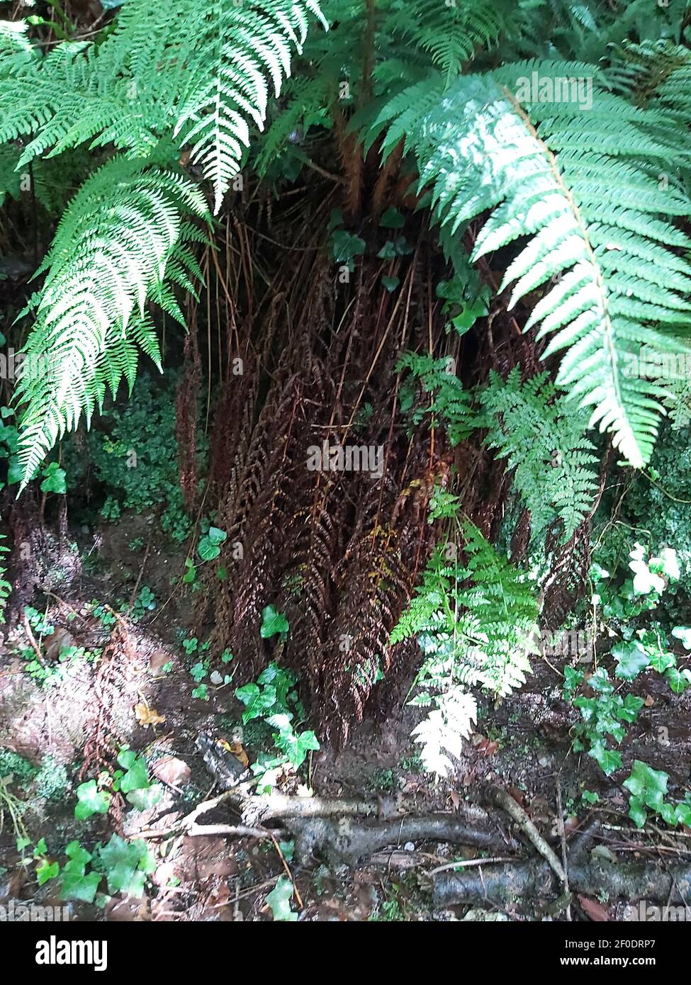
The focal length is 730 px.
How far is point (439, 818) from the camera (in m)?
0.936
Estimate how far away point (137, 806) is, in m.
0.907
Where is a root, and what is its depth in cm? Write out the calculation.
Position in the image: (378, 836)
Edge pixels: (295, 840), (500, 836)
Size in pixels = √((500 − 295)² + (840 − 836)²) = 205 px
Real size ≈ 25.6 cm
Distance = focal length × real size ÷ size in pixels = 730 × 25.6 ÷ 205 = 91.2 cm
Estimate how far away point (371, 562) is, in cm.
85.9
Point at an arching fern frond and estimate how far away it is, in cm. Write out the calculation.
Position in the image: (105, 293)
Edge pixels: (25, 480), (161, 166)
Size in pixels = √((161 − 25)² + (480 − 166)²) = 342 px
Real size ≈ 35.1 cm
Distance = focal length × real size ÷ size in pixels = 730 × 35.1 ÷ 342 = 74.9 cm
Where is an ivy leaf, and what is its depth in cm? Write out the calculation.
Position in the image: (126, 865)
Edge pixels: (118, 835), (135, 896)
Size in pixels = √((135 − 118)² + (896 − 835)²) = 63 px
Real size ≈ 7.4 cm
Distance = focal length × real size ÷ size in pixels = 730 × 7.4 ÷ 63 = 85.7 cm
